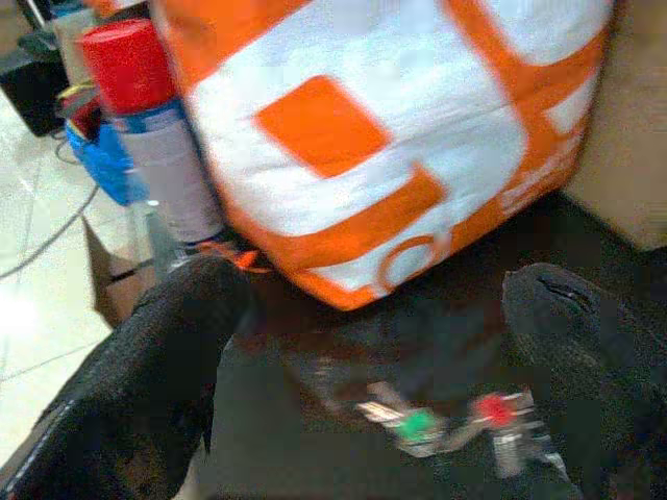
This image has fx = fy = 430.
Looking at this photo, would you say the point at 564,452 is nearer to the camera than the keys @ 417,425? Yes
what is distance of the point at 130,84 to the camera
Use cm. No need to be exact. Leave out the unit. 29
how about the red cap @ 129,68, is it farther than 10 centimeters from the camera Yes
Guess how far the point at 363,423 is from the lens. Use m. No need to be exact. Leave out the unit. 0.26
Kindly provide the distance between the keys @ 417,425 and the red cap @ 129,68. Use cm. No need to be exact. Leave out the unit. 30
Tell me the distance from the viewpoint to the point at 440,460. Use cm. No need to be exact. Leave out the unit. 24
